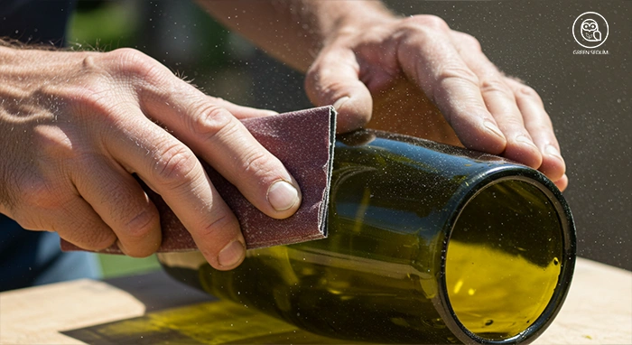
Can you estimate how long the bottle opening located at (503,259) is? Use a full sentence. The true length of the bottle opening located at (503,259), not its pixel size, is 7.1 centimeters.
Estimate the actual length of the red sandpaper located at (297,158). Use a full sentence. End to end, the red sandpaper located at (297,158) spans about 11.8 centimeters.
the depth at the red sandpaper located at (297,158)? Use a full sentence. Measured from the camera, the red sandpaper located at (297,158) is 44.0 centimeters away.
